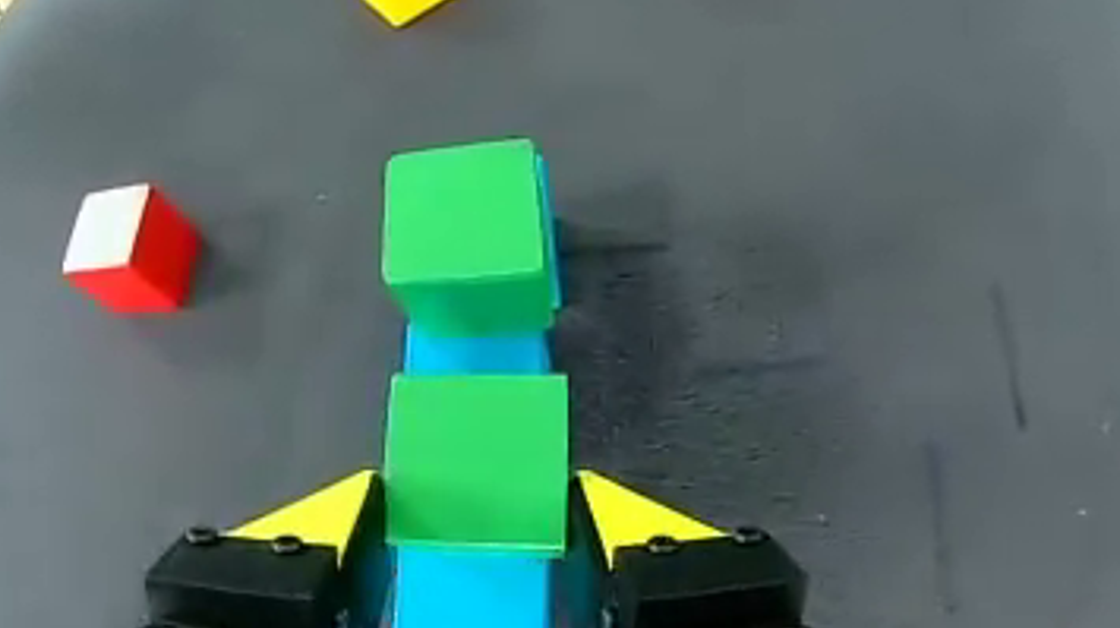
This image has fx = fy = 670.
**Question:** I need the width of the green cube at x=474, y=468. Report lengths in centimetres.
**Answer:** approximately 2.8 centimetres

